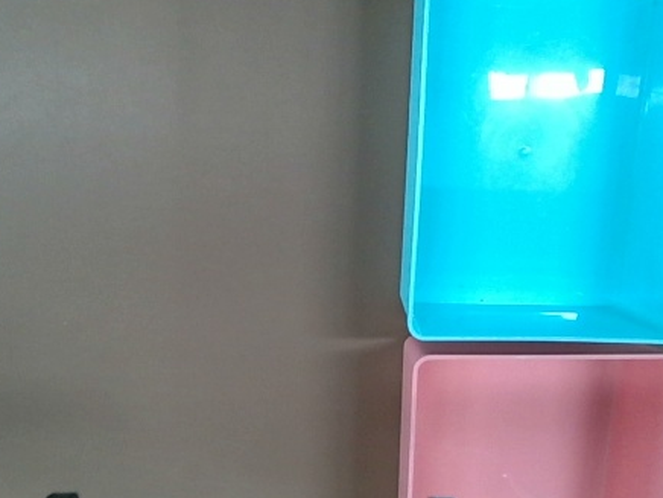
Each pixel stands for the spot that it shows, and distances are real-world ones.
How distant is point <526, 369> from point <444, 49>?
12.9 inches.

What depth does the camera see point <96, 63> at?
21.8 inches.

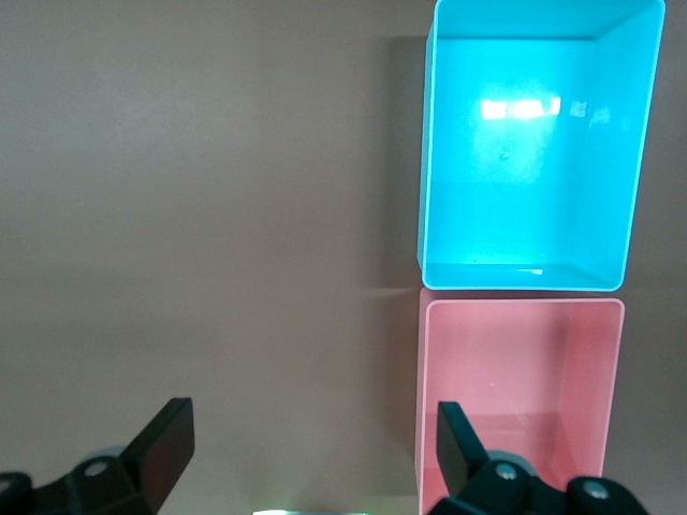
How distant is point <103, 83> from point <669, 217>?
31.3 inches.

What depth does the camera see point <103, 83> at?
21.6 inches.

